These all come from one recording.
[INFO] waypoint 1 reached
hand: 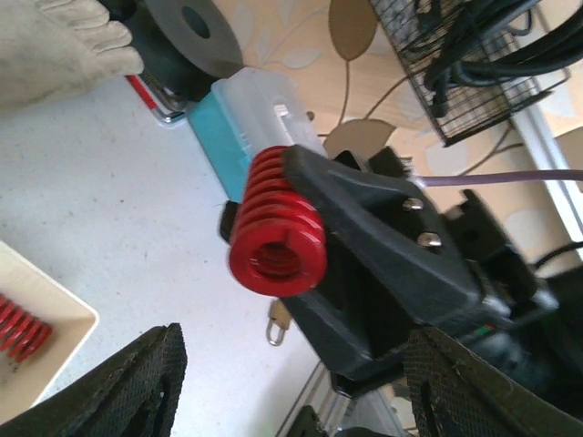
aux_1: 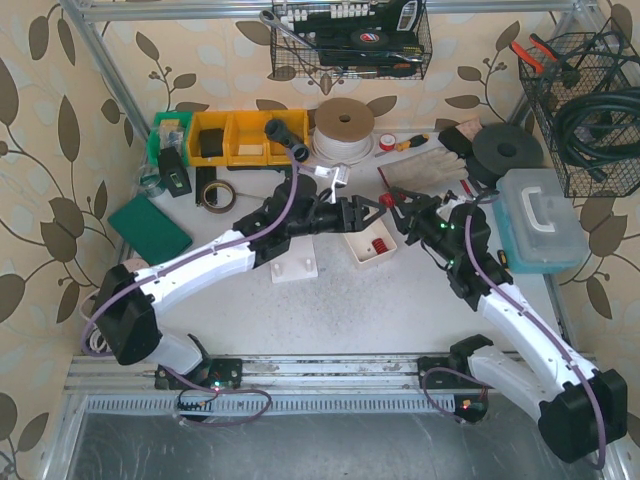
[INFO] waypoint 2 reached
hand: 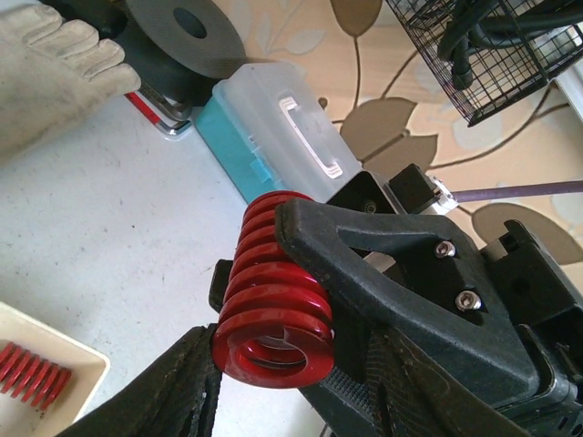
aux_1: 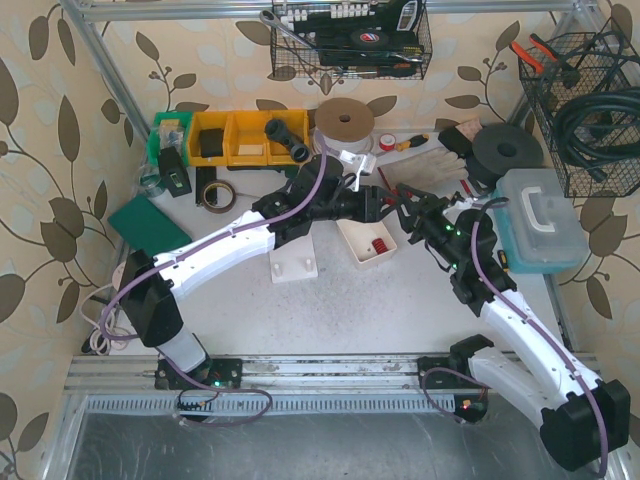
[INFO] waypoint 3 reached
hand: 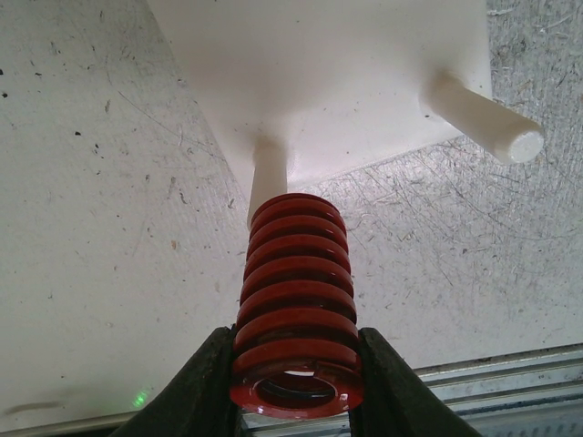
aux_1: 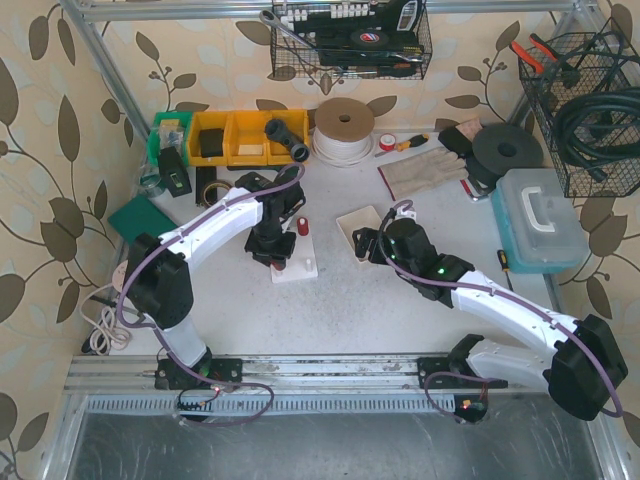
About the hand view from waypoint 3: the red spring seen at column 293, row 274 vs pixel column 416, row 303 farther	pixel column 416, row 303
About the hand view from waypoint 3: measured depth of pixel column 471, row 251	22cm
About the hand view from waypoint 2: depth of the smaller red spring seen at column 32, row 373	26cm
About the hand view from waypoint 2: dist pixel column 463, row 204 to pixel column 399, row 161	11cm
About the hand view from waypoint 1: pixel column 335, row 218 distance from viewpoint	12cm
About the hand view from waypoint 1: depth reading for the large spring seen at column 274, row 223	11cm
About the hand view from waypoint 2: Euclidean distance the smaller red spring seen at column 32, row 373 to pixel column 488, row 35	51cm
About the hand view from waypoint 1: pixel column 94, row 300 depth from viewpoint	33cm
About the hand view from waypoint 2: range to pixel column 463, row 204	53cm
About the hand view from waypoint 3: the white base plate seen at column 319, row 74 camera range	15cm
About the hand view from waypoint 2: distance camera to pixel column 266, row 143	48cm
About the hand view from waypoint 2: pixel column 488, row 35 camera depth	36cm
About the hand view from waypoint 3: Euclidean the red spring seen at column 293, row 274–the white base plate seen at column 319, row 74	9cm
